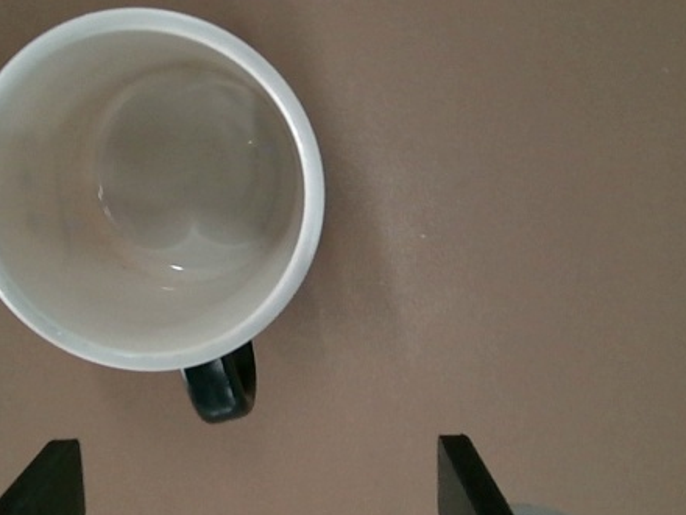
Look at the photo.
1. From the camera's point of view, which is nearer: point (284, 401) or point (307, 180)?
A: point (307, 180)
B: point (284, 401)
A
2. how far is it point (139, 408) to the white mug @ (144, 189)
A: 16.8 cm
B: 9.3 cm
B
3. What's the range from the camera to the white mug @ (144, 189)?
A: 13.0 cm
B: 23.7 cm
B
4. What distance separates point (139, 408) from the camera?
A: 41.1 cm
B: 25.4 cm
B
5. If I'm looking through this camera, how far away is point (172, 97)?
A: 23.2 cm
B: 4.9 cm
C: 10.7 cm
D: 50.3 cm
A
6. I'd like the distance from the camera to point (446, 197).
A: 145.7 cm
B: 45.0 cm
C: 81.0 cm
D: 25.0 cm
D
